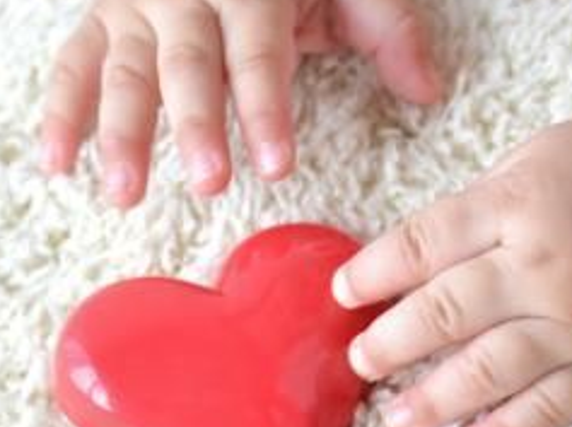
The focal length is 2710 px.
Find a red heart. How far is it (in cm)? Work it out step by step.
Position in the image: (223, 363)
Edges: (56, 396), (377, 312)
Size in the image = sqrt((377 - 56)^2 + (396 - 312)^2) = 332 px
True size: about 8.0 cm
Depth = focal length * true size / size in the image = 2710 * 8.0 / 332 = 65.3 cm
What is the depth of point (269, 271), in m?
0.666
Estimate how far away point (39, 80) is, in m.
0.735
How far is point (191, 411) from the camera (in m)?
0.646
